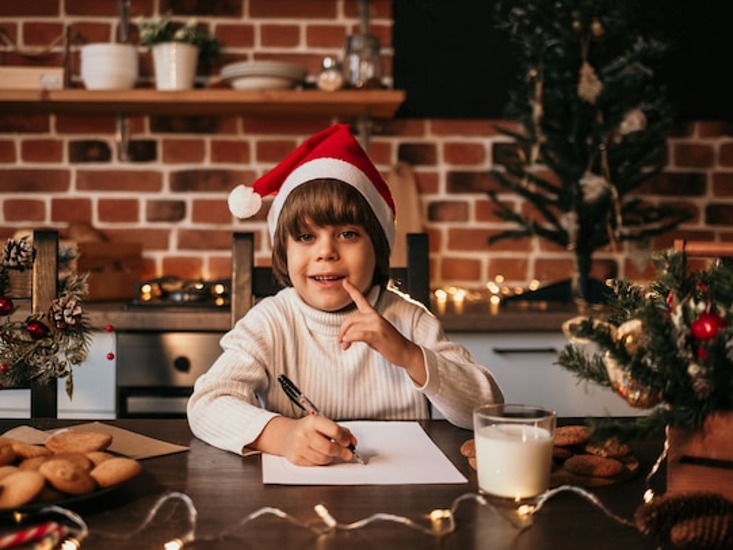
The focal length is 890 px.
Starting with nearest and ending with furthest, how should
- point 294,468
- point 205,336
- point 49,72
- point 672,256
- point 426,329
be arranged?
1. point 672,256
2. point 294,468
3. point 426,329
4. point 205,336
5. point 49,72

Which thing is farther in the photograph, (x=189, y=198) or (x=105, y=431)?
(x=189, y=198)

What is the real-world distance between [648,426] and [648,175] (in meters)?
1.65

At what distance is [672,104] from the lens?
2595 millimetres

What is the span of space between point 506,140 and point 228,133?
81 centimetres

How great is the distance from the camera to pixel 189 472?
3.17 ft

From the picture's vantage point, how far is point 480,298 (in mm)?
2533

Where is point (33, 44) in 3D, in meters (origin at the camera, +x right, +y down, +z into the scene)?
(-0.96, -0.67, 2.55)

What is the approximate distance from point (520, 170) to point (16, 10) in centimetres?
151

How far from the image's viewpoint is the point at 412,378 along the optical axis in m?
1.30

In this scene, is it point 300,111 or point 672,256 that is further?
point 300,111

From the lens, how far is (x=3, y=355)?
119cm

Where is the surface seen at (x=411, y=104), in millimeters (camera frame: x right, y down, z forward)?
(131, -498, 2603)

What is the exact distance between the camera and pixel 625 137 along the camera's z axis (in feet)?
7.45

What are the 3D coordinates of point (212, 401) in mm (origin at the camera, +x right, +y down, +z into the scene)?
(-208, 170, 1191)

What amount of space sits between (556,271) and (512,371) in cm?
63

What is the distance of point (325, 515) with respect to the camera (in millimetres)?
784

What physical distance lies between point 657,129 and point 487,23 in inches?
25.2

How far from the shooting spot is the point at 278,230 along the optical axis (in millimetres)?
1504

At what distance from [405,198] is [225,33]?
0.71m

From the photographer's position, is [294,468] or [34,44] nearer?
[294,468]

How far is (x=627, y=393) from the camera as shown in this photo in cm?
81

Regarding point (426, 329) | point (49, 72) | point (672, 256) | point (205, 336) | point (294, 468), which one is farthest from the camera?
point (49, 72)
